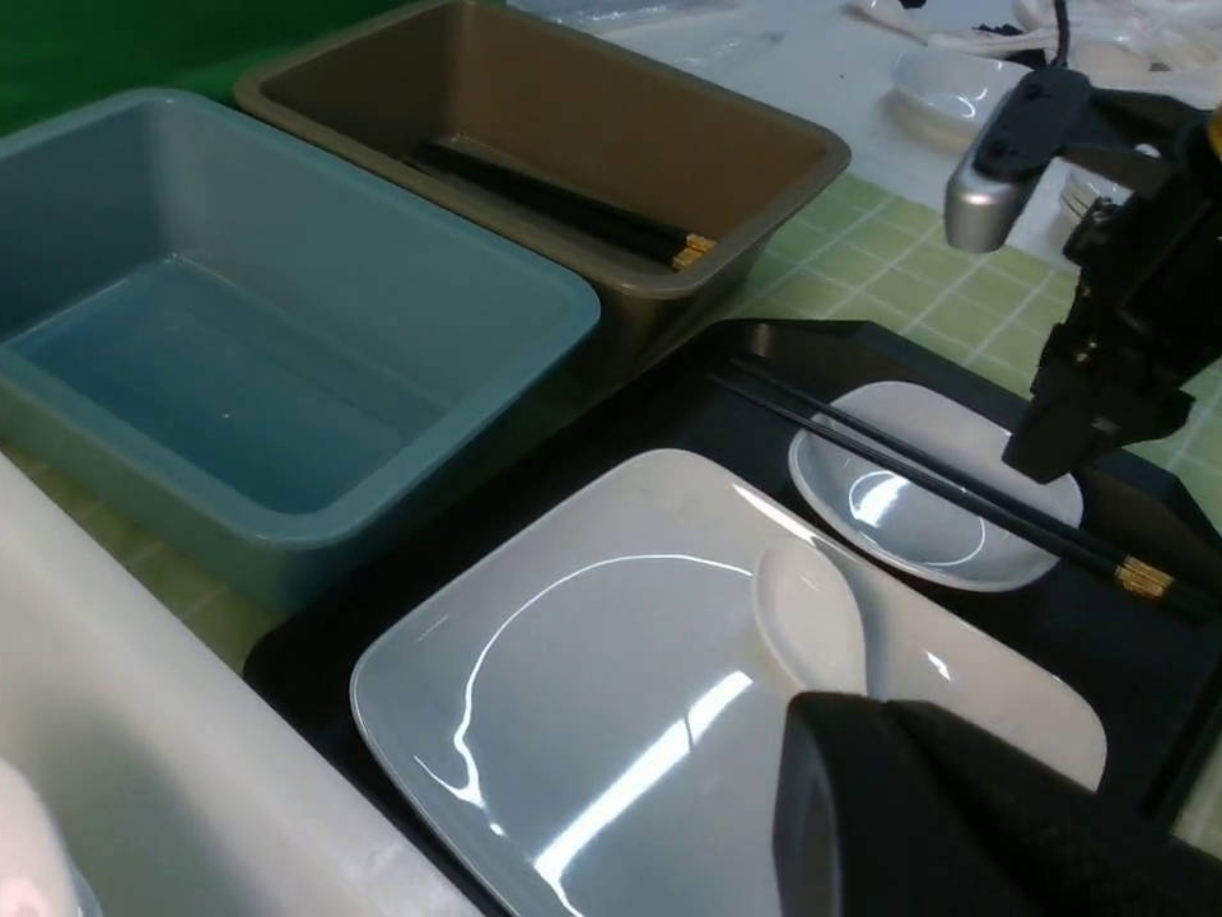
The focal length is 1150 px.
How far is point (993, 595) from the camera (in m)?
0.531
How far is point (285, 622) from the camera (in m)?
0.475
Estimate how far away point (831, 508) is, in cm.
54.3
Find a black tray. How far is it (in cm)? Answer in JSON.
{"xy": [1155, 664], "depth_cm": 50.9}
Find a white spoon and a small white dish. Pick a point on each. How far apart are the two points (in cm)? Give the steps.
White spoon: pixel (810, 622), depth ~ 50.7 cm
Small white dish: pixel (905, 526), depth ~ 55.6 cm
Difference across the image ~ 7.3 cm
Depth difference = 55.6 - 50.7 = 4.9 cm
Straight-line distance = sqrt(difference across the image**2 + depth difference**2) = sqrt(7.3**2 + 4.9**2) = 8.8 cm
